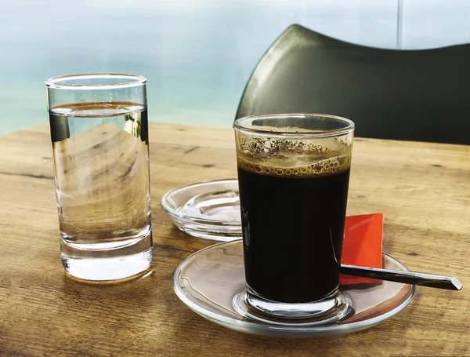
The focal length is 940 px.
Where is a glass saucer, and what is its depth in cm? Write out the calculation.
Position in the image: (229, 307)
Opposite edges: (173, 284), (403, 307)
Apparent size = √((403 − 173)² + (307 − 284)²) = 231 px
Physical size ≈ 13.5 cm
Distance from the camera = focal length × physical size ÷ apparent size = 940 × 13.5 ÷ 231 = 54.9 cm
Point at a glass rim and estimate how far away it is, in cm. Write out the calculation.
Position in the image: (293, 135)
Opposite edges: (233, 124), (354, 127)
Apparent size = √((354 − 233)² + (127 − 124)²) = 121 px
Physical size ≈ 6.9 cm
Distance from the camera = focal length × physical size ÷ apparent size = 940 × 6.9 ÷ 121 = 53.6 cm
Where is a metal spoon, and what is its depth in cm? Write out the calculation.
Position in the image: (404, 277)
Opposite edges: (341, 269), (462, 286)
Apparent size = √((462 − 341)² + (286 − 269)²) = 122 px
Physical size ≈ 7.1 cm
Distance from the camera = focal length × physical size ÷ apparent size = 940 × 7.1 ÷ 122 = 54.7 cm
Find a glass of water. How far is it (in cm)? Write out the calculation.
Position in the image: (102, 173)
Opposite edges: (94, 74), (108, 278)
Apparent size = √((108 − 94)² + (278 − 74)²) = 204 px
Physical size ≈ 12.8 cm
Distance from the camera = focal length × physical size ÷ apparent size = 940 × 12.8 ÷ 204 = 59.0 cm
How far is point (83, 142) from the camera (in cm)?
58.4
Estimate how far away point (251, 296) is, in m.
0.556
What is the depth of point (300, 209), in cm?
53.6
